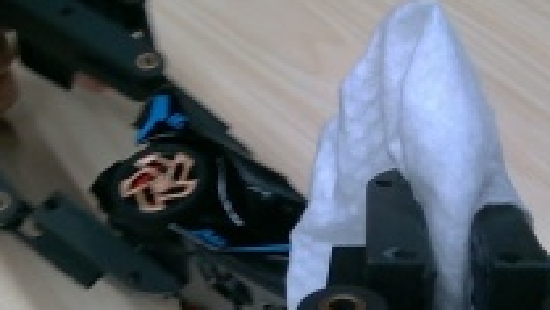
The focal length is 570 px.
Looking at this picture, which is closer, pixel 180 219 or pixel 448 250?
pixel 448 250

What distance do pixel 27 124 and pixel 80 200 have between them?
0.05m

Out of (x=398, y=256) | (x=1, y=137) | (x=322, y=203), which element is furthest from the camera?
(x=1, y=137)

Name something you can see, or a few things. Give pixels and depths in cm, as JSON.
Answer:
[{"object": "white wet wipe", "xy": [417, 122], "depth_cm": 9.3}]

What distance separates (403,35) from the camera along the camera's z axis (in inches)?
4.42

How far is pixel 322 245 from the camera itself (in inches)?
4.05

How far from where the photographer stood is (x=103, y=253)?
0.493 ft

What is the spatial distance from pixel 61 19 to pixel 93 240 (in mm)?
60

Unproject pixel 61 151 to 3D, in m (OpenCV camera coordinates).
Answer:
(-0.079, -0.001, 0.235)

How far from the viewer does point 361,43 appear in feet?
0.85

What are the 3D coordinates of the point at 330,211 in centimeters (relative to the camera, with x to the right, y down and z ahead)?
(1.1, 1.1, 10.8)

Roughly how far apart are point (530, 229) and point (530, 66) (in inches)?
7.31

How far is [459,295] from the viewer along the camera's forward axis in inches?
3.25

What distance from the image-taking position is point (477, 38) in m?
0.26

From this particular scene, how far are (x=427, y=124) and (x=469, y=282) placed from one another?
0.03m

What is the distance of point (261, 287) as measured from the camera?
0.11m

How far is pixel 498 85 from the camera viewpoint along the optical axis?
9.21 inches

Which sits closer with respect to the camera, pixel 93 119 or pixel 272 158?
pixel 272 158
